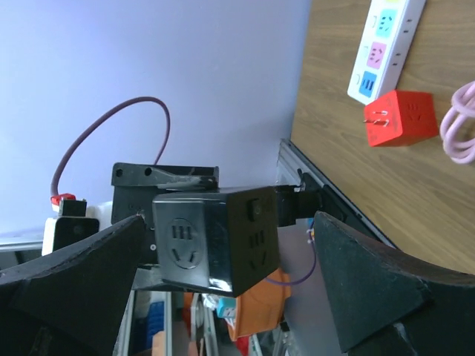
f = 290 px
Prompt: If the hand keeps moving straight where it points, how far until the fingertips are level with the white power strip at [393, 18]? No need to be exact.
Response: 13 inches

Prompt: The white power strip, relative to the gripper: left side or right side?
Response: right

